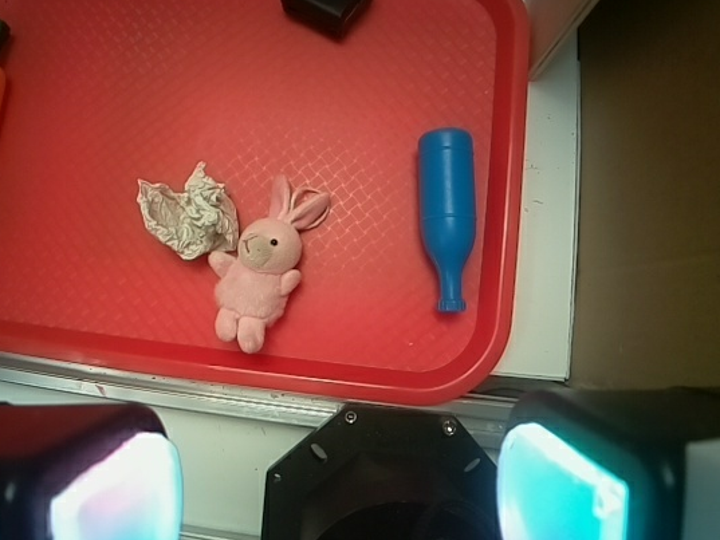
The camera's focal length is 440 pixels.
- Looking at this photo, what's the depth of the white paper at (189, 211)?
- 25.3 cm
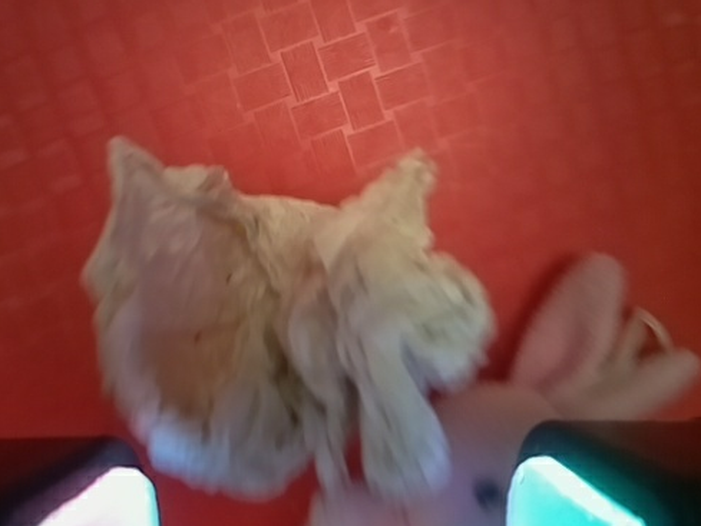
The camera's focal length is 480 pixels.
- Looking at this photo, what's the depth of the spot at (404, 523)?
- 7.7 cm
